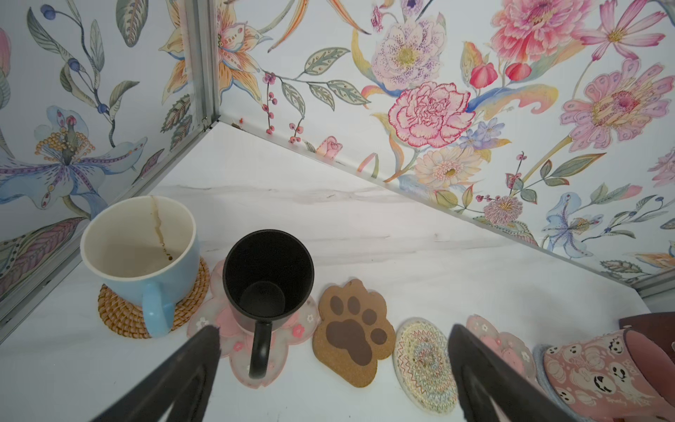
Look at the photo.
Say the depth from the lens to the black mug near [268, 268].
0.300 m
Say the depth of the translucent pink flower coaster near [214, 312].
0.288 m
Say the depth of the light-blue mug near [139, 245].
0.262 m
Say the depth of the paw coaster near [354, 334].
0.321 m
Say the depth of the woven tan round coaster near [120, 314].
0.257 m
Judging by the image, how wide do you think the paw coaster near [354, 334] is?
0.113 m
